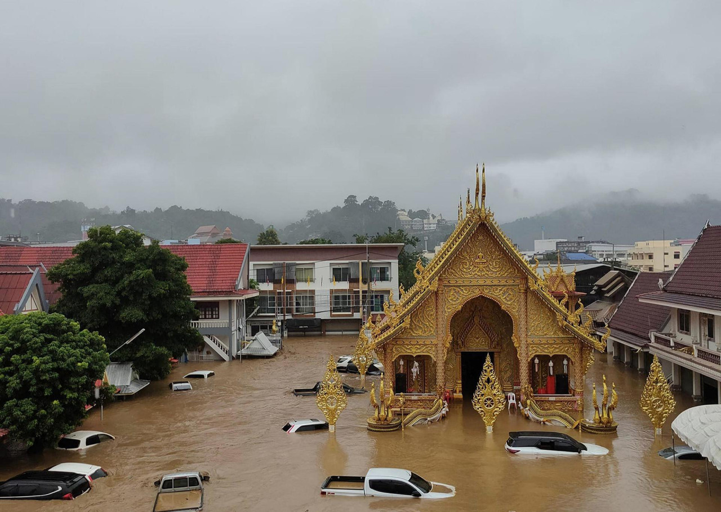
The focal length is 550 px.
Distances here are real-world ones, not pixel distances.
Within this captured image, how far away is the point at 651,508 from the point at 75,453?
1617 centimetres

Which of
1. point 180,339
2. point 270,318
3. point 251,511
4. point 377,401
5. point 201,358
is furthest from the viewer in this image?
point 270,318

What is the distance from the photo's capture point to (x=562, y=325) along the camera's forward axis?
61.7ft

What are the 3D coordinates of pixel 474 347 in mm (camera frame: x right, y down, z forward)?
(4403, 3544, 21172)

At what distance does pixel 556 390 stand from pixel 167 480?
1364 centimetres

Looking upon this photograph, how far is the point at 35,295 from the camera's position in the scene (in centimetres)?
2434

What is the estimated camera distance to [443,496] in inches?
517

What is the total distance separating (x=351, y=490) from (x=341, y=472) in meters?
1.54

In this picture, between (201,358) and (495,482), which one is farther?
(201,358)

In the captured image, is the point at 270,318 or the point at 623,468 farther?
the point at 270,318

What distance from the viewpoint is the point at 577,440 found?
662 inches

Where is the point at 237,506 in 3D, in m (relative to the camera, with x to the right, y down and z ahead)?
(-2.90, 5.91, 12.92)

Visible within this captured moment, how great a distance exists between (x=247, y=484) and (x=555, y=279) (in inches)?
783

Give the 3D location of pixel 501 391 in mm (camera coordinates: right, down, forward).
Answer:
(4436, 4267, 17312)

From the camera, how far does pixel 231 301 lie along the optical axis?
34.6 meters

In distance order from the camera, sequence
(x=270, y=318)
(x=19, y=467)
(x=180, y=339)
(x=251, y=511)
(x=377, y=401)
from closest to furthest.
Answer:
(x=251, y=511), (x=19, y=467), (x=377, y=401), (x=180, y=339), (x=270, y=318)

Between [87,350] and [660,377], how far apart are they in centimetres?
1759

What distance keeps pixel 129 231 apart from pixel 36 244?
4602 cm

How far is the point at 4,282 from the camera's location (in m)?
23.4

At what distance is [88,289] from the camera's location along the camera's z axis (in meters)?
23.4

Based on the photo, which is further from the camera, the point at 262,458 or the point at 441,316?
the point at 441,316

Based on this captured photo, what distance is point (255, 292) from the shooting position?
37.9 metres

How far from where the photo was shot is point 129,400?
2408cm
